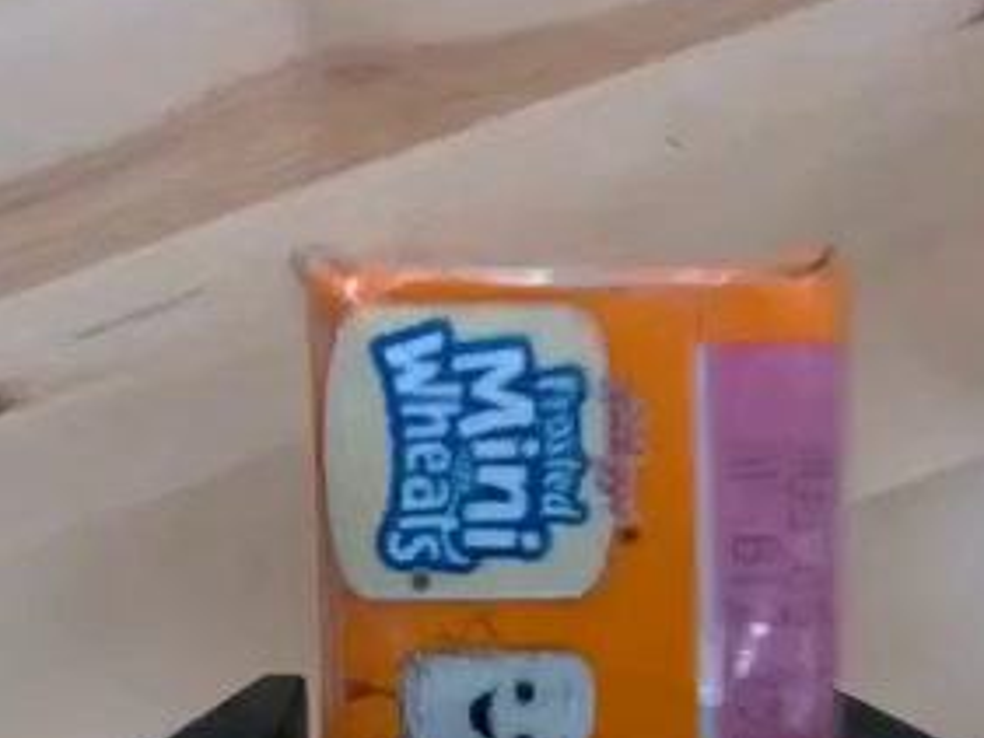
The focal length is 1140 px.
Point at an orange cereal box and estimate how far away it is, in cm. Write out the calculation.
Location: (576, 683)
Opposite edges: (323, 704), (831, 704)
Apparent size = 831 - 323 = 508 px
True size ≈ 3.9 cm
Depth = focal length * true size / apparent size = 1140 * 3.9 / 508 = 8.8 cm
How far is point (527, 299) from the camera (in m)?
0.085
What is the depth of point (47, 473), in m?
0.209
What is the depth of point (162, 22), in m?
0.206
